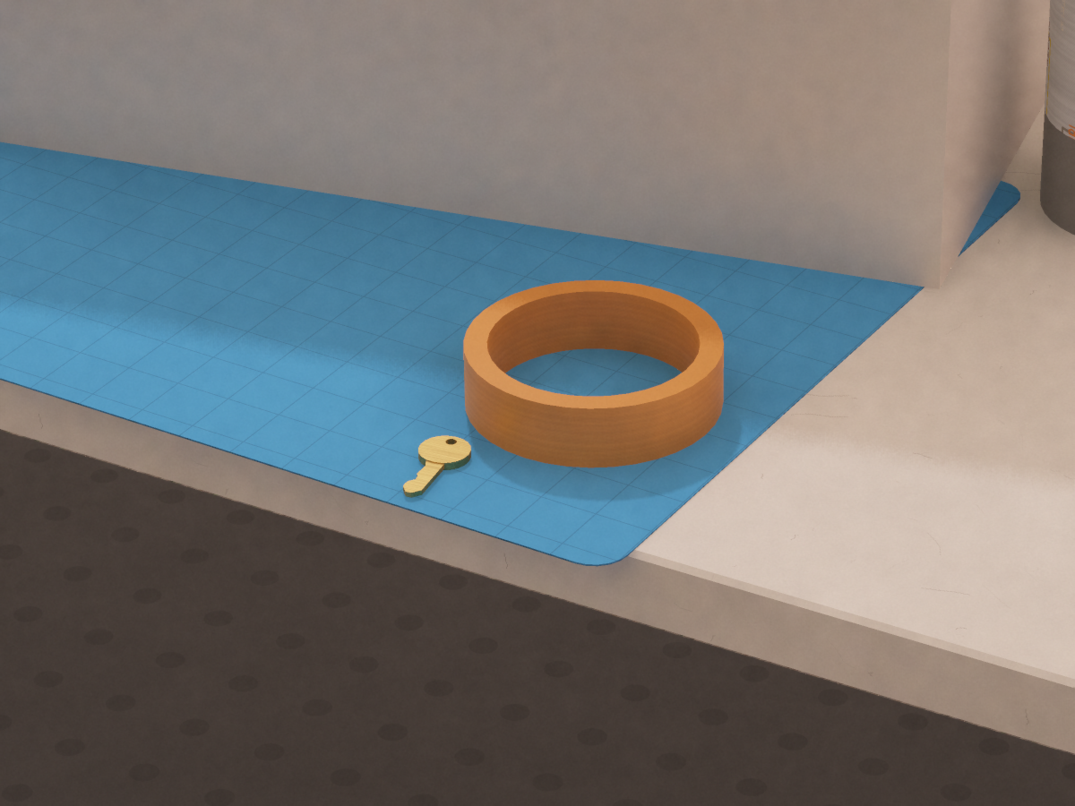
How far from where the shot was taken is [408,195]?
1.70 metres

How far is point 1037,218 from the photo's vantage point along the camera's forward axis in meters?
1.69

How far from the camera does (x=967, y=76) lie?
5.341 feet

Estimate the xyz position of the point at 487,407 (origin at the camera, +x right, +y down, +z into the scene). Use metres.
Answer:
(-0.018, 0.001, 1.541)

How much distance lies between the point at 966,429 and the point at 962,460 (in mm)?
22

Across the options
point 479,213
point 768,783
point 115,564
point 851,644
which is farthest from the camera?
point 115,564

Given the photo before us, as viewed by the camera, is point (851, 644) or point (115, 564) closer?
point (851, 644)

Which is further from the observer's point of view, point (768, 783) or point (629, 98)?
point (768, 783)

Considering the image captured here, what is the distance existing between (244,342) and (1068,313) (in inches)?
12.03

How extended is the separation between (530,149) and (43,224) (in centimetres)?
19.2

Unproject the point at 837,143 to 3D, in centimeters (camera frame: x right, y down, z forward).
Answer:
(11.1, -9.6, 162.5)

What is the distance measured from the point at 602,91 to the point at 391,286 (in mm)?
108

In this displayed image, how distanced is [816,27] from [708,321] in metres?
0.12

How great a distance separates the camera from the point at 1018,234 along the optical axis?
1.68 meters

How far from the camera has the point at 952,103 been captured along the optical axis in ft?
5.28

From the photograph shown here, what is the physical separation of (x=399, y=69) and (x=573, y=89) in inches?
2.79

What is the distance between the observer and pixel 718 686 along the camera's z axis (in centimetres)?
250.5

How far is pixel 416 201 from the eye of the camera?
170.1 cm

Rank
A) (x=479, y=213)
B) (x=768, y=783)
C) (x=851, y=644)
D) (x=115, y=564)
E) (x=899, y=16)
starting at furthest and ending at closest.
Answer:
(x=115, y=564)
(x=768, y=783)
(x=479, y=213)
(x=899, y=16)
(x=851, y=644)

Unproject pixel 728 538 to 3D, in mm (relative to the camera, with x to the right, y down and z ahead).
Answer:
(65, 46, 1492)

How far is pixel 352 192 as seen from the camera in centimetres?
170.8

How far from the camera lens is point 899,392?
5.169ft

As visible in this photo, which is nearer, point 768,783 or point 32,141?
point 32,141
